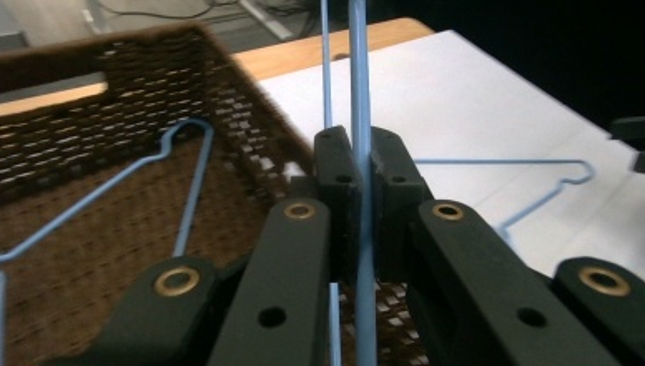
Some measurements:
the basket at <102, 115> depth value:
32.7 cm
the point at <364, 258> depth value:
9.4 cm
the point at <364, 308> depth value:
9.5 cm
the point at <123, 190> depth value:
33.2 cm
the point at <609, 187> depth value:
47.1 cm
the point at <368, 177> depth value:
10.2 cm
